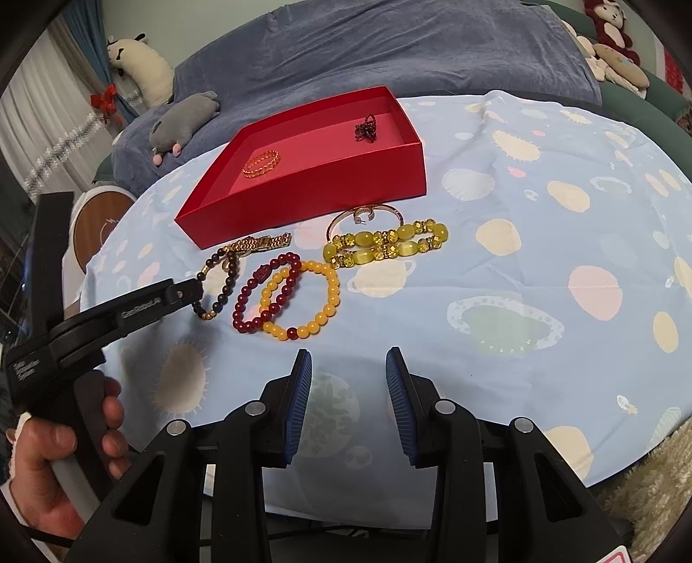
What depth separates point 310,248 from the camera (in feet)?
0.698

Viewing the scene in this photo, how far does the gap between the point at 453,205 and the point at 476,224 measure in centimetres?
2.8

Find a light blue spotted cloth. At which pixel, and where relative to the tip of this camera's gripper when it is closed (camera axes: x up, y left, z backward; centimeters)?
(540, 259), offset (5.8, -13.0, -1.8)

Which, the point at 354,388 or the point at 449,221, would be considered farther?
the point at 449,221

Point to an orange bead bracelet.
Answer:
[320, 298]

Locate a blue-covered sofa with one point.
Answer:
[389, 56]

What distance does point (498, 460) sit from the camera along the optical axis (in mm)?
62

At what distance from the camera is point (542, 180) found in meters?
0.188

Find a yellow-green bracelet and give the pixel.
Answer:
[384, 244]

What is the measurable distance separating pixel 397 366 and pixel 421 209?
14.3cm

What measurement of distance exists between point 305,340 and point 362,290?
4.8cm

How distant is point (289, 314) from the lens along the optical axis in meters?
0.180

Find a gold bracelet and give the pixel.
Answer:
(260, 163)

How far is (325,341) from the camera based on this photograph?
0.528 ft

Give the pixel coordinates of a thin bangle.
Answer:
(363,216)

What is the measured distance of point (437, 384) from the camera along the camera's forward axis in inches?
5.03

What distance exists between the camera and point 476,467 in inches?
2.01

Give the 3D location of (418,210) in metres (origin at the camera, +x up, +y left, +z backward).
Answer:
(0.065, -0.057, -0.203)

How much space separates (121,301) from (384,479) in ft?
0.564

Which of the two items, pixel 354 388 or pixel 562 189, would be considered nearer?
pixel 354 388

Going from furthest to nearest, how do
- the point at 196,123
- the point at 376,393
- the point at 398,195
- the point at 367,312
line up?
the point at 196,123 → the point at 398,195 → the point at 367,312 → the point at 376,393

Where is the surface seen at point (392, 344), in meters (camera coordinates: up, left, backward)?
(-0.030, -0.025, -0.149)

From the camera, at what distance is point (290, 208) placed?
0.731ft
